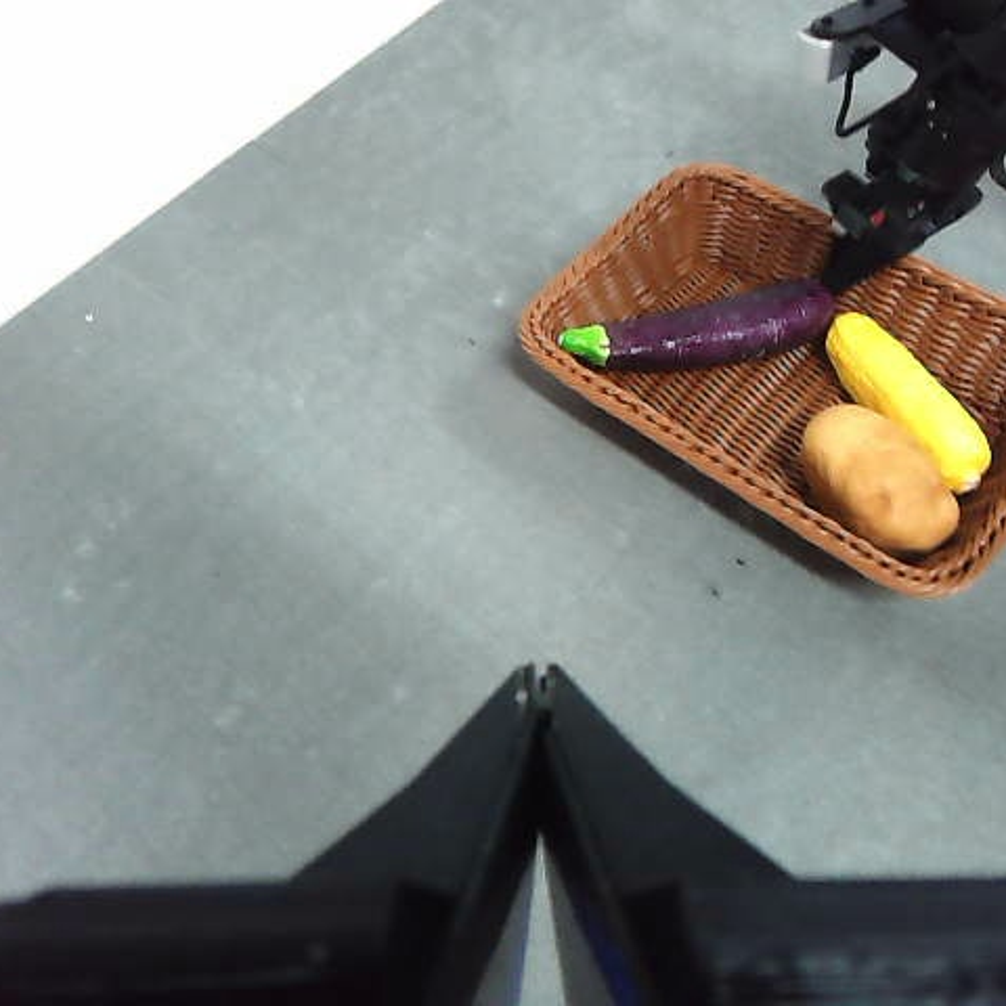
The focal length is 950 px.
Q: In the robot's view, is the bumpy yellow vegetable located at (x=883, y=376) narrower than 8.1cm? (Y/N)
A: Y
Q: Looking at the gripper camera image, is the purple eggplant located at (x=770, y=319) wider than 2.3cm? (Y/N)
A: Y
Q: i want the potato located at (x=868, y=470) where the bumpy yellow vegetable located at (x=883, y=376) is. how far left/right, up/down and forward/back in camera terms? A rough figure will do.
A: 3cm right, 6cm up, 5cm forward
Q: For reaching the potato located at (x=868, y=470), does the purple eggplant located at (x=770, y=319) go up or down in the picture?
A: down
Q: Is the potato located at (x=868, y=470) too wide for fingers limited to a 9cm opening? (Y/N)
A: N
